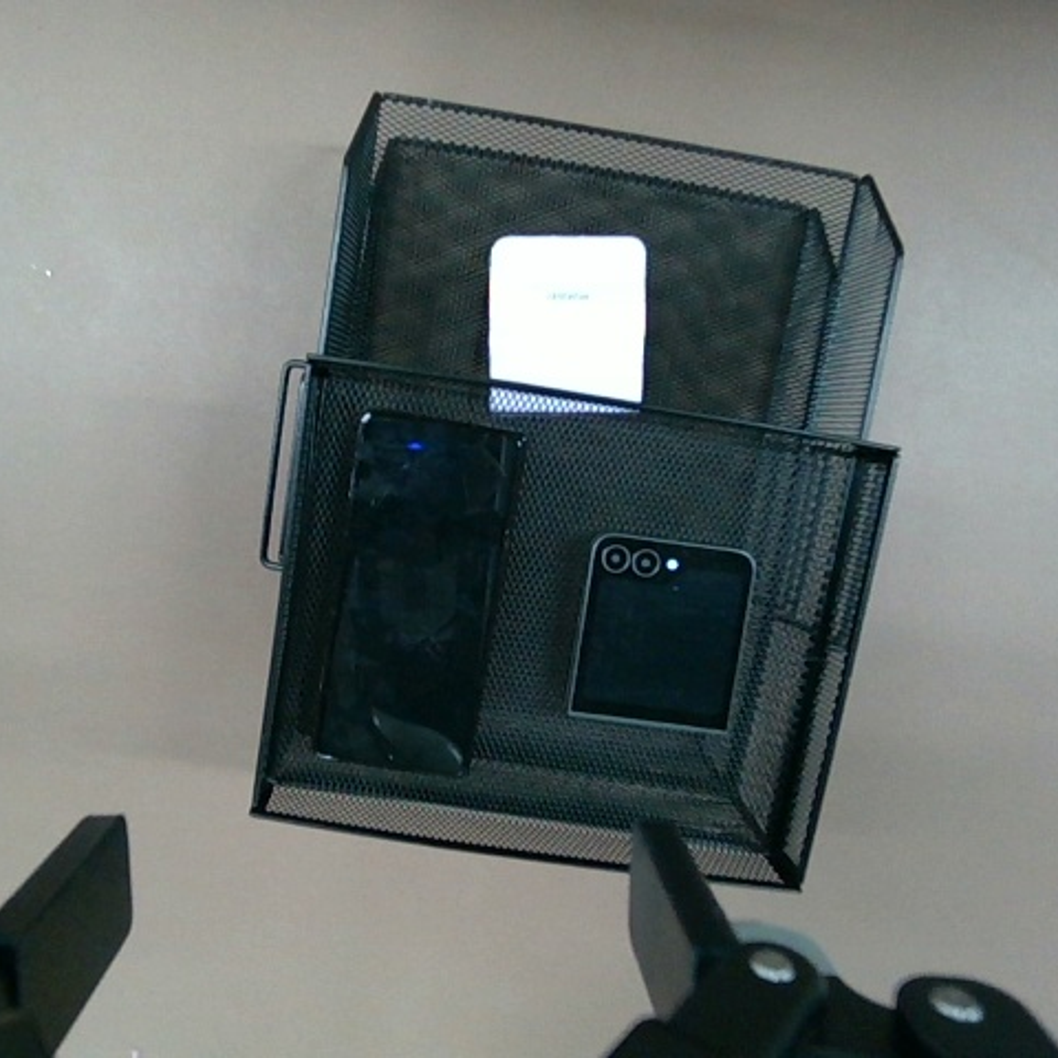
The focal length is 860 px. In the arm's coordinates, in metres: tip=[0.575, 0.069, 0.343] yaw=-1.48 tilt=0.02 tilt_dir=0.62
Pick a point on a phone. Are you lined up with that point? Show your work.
Phone: at (430, 479)
Spot straight below the gripper: (419, 618)
Offset right in the image: about 0.007 m
Offset up in the image: about 0.062 m
Image right, in the arm's axes = (cos(yaw), sin(yaw)) = (cos(-1.48), sin(-1.48)) = (0.091, -0.996)
Image up, in the arm's axes = (-sin(yaw), cos(yaw)) = (0.996, 0.091)
Move = offset right * image right + offset up * image up = 0.007 * (0.091, -0.996) + 0.062 * (0.996, 0.091) = (0.062, -0.001) m
Target = tip + move = (0.575, 0.069) + (0.062, -0.001) = (0.637, 0.068) m
Distance to move = sqrt(0.062^2 + (-0.001)^2) = 0.062 m
Lined up (within 0.02 m)? 0.062 >= 0.02, so no
